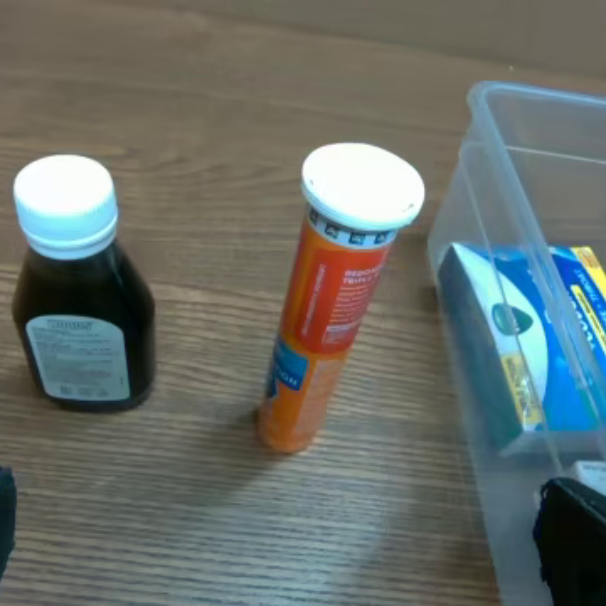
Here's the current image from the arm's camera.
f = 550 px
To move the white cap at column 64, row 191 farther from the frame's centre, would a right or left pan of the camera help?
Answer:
right
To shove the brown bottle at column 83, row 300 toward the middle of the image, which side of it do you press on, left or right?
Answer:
left
